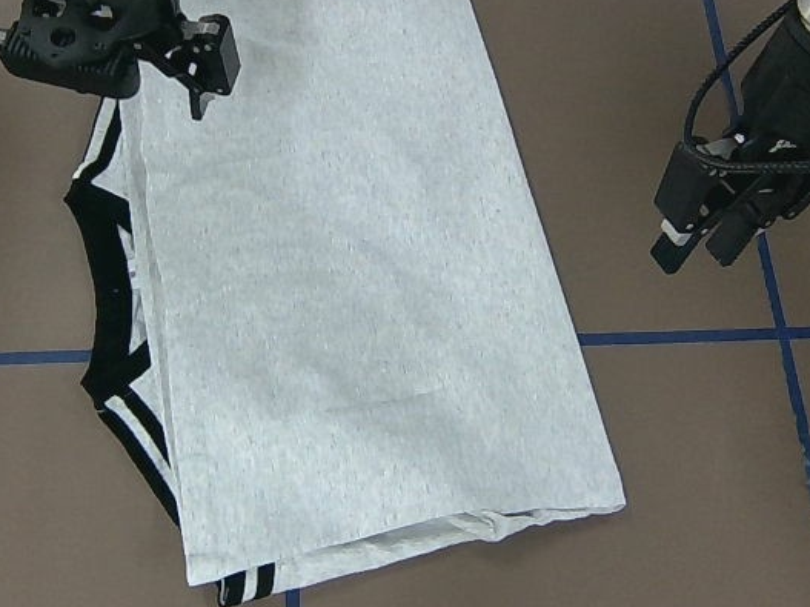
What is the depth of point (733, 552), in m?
0.782
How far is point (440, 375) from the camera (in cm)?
82.2
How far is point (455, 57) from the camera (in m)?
0.945
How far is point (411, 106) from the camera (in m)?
0.926
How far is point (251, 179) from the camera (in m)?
0.886
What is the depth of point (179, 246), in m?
0.855
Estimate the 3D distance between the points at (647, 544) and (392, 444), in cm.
20.3
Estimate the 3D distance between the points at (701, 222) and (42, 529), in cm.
51.0
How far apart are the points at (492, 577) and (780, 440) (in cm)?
25.0
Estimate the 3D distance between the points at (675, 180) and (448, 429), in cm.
27.7
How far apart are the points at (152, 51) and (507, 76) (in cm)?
35.0
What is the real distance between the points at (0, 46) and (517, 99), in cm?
47.0
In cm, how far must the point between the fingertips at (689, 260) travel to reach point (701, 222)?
6.2
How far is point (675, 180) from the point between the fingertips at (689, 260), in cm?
9.4
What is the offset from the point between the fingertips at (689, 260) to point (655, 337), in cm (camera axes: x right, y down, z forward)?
1.8, 6.9, 14.6
